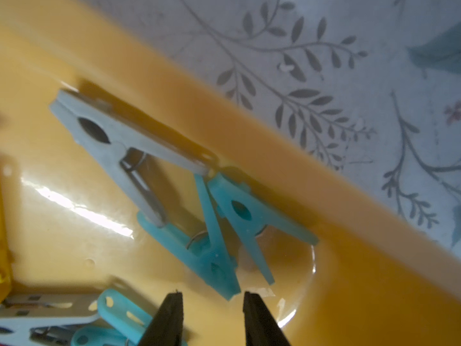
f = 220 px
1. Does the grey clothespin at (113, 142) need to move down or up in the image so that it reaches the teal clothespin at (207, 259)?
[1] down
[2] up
1
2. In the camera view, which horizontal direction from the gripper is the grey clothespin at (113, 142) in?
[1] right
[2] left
2
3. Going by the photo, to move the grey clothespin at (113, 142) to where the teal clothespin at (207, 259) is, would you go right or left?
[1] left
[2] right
2
